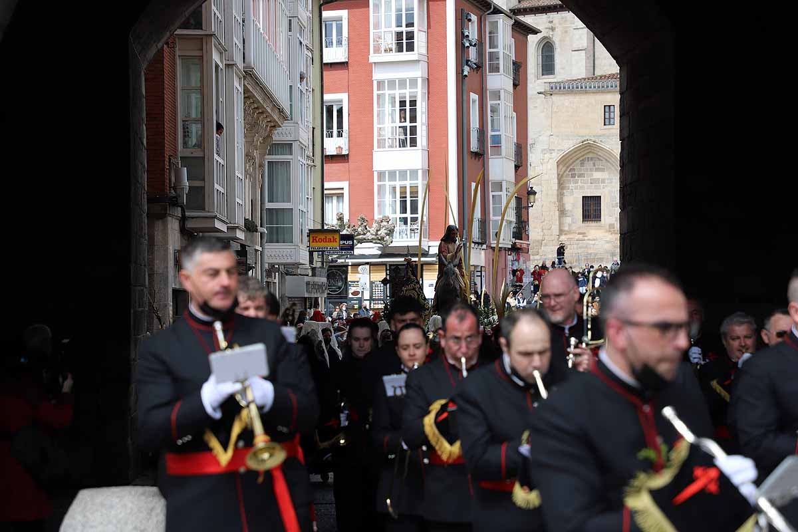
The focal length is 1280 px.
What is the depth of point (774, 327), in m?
7.840
